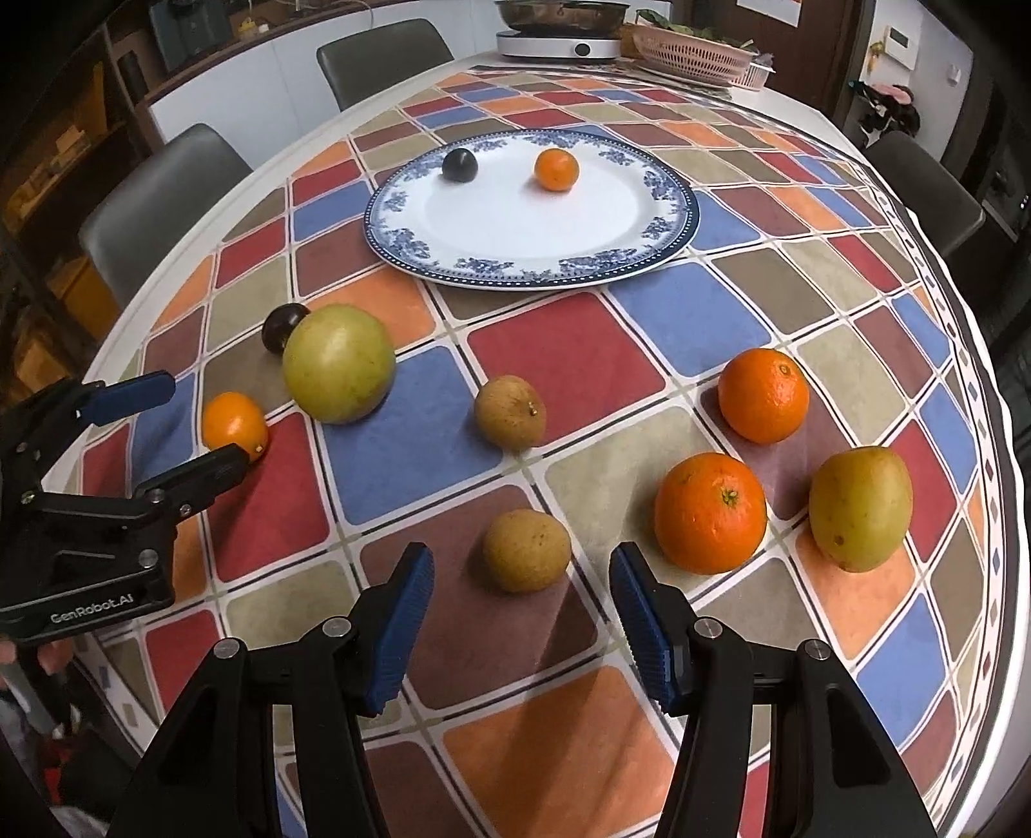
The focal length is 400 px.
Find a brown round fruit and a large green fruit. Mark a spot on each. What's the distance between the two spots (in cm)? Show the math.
Brown round fruit: at (527, 548), depth ~ 11.7 cm
Large green fruit: at (339, 363), depth ~ 13.6 cm
Difference across the image ~ 9.3 cm
Depth difference = 13.6 - 11.7 = 1.9 cm
Distance = sqrt(difference across the image**2 + depth difference**2) = sqrt(9.3**2 + 1.9**2) = 9.5 cm
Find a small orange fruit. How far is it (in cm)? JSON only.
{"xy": [234, 425], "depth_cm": 14.1}
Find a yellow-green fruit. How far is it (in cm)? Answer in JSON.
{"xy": [861, 508], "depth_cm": 9.8}
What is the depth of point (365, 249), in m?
0.219
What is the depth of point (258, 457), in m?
0.155
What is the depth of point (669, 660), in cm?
6.9
